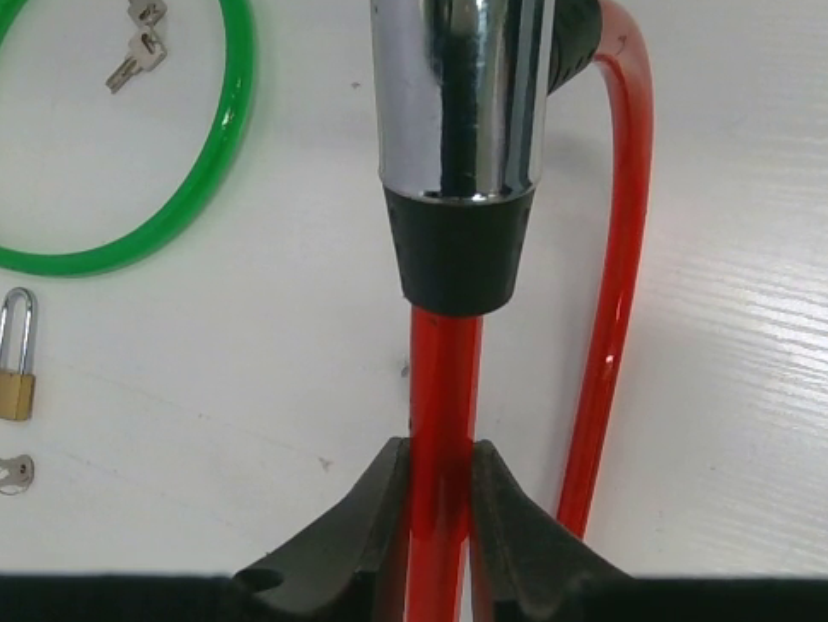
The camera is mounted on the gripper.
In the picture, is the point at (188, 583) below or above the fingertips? Below
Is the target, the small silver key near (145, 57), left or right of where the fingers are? left
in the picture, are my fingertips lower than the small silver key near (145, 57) Yes
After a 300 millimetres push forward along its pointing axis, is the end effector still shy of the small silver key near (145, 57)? No
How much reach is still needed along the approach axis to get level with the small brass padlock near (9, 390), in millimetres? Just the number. 143
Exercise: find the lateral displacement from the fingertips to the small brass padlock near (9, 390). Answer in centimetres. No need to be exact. left 24
